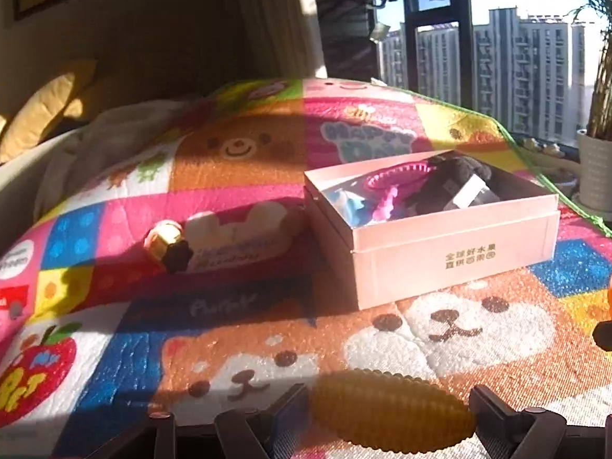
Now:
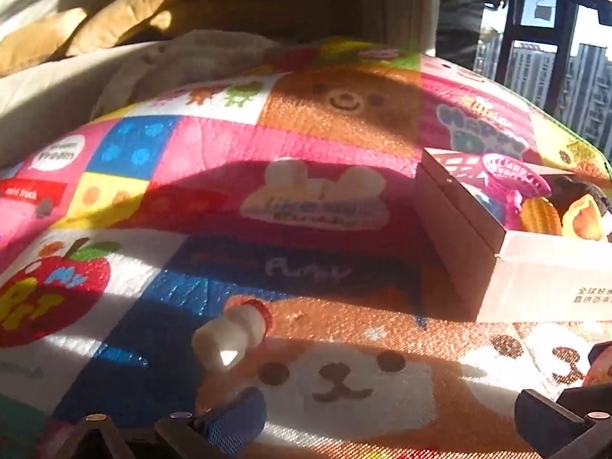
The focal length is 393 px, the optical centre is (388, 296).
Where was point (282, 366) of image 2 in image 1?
[205, 382]
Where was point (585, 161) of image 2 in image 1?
[477, 132]
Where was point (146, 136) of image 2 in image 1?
[81, 227]
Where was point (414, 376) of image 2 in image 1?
[303, 366]
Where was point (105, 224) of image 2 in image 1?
[66, 310]
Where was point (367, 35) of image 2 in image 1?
[262, 70]
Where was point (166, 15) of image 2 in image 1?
[77, 103]
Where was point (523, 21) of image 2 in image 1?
[421, 6]
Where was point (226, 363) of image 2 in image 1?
[165, 391]
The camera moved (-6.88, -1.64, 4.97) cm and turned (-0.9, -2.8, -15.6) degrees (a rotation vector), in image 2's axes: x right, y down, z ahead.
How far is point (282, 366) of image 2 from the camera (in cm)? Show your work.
In image 1: (205, 382)
Lens distortion: too large to triangulate
Estimated depth ~ 20.3 cm
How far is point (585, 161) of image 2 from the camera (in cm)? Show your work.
In image 1: (477, 132)
Lens distortion: too large to triangulate
Estimated depth ~ 55.3 cm
